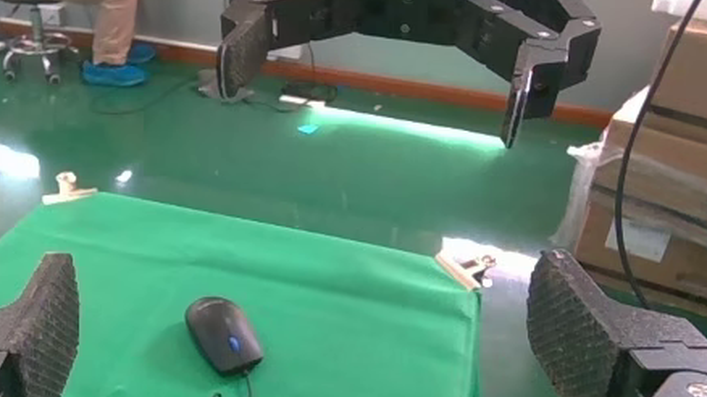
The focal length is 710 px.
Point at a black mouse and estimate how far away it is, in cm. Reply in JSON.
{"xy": [225, 333], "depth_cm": 73.2}
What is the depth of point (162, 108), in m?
3.192
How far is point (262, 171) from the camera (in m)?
2.712
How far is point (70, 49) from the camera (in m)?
3.784
